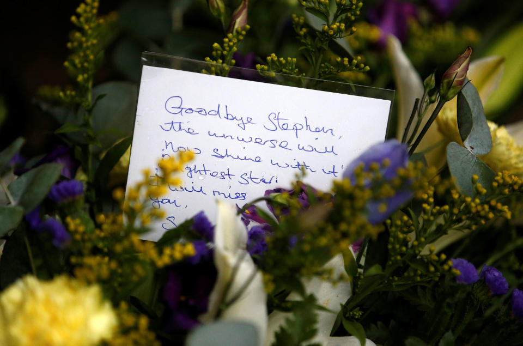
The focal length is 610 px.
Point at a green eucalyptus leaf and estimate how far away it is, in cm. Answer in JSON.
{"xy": [473, 121], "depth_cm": 23.6}
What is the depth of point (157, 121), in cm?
24.0
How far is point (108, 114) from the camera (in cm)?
29.0
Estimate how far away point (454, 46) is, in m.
0.384
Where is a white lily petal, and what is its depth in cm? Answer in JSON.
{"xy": [403, 82], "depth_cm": 30.3}
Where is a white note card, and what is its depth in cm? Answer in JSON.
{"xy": [245, 138], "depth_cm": 24.1}
